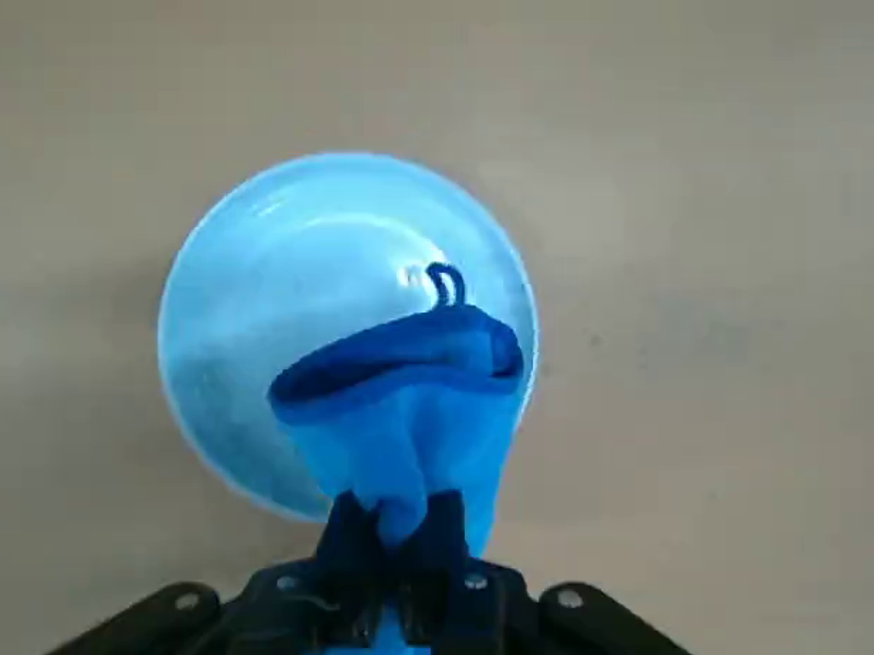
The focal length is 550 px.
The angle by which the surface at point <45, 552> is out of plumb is 90 deg.
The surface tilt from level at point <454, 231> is 27 deg.
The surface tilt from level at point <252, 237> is 28 deg.
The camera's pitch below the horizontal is 80 deg.
